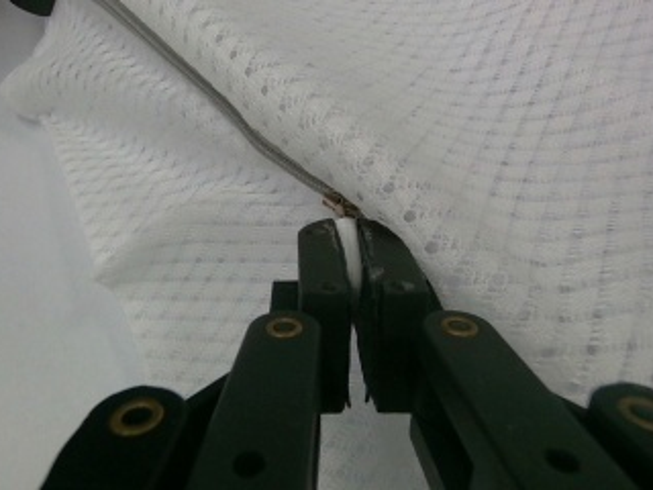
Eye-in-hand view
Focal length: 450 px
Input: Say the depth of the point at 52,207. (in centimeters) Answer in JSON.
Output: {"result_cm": 17.7}
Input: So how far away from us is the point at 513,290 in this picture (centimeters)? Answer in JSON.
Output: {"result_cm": 9.4}
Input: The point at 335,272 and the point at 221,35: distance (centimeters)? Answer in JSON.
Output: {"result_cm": 7.7}
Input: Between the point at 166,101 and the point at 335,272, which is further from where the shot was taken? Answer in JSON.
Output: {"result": "point at 166,101"}
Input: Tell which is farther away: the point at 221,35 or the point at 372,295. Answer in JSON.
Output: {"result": "point at 221,35"}
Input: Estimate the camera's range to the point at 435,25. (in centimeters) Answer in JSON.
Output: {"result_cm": 15.3}
